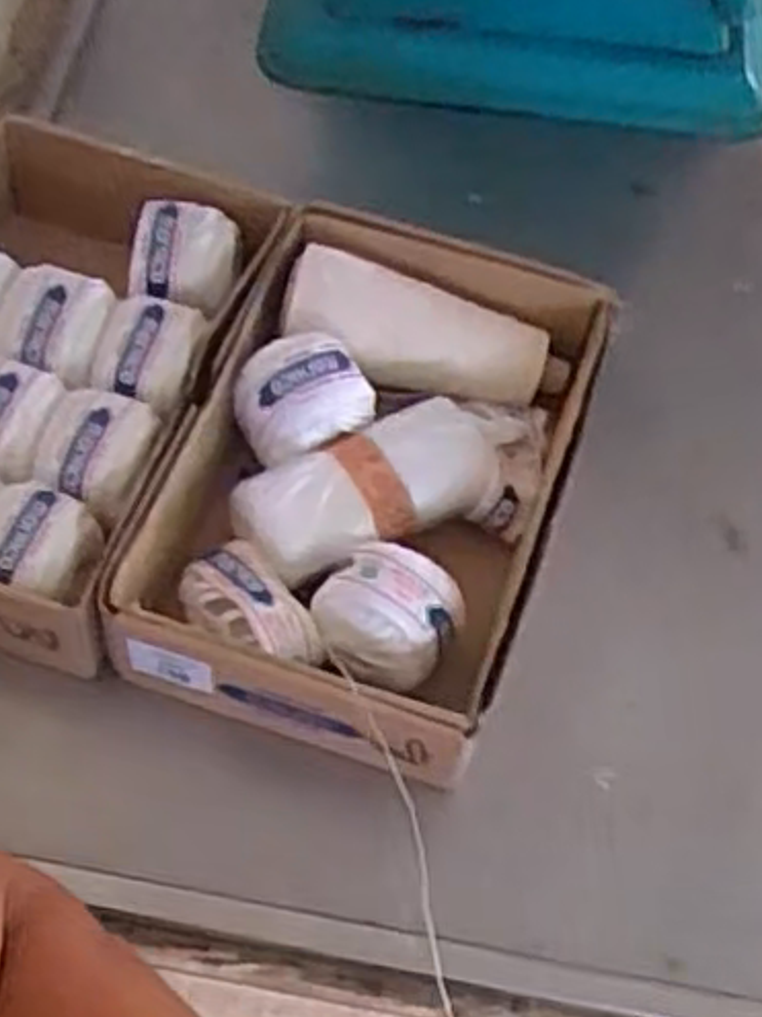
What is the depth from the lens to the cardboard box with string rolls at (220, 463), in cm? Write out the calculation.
Edges: (442, 237), (267, 734)
True size parallel to the image plane ≈ 28.7 cm
Apparent size = √((442 − 267)² + (734 − 237)²) = 527 px
Focal length ≈ 1330 px
Distance = focal length × true size / apparent size = 1330 × 28.7 / 527 = 72.4 cm
